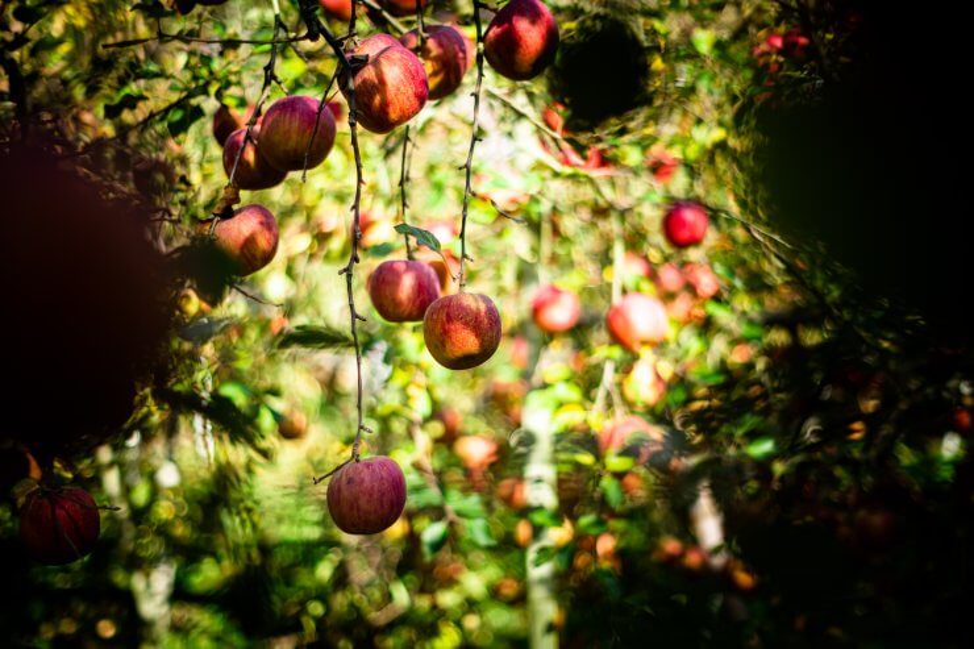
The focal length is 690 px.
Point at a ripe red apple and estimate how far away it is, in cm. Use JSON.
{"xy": [387, 84], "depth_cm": 48.8}
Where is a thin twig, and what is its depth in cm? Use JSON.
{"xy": [404, 188], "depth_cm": 76.8}
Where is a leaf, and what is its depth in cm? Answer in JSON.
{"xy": [313, 337], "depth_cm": 74.5}
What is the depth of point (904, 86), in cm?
38.6
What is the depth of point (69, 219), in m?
0.451
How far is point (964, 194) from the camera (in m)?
0.363
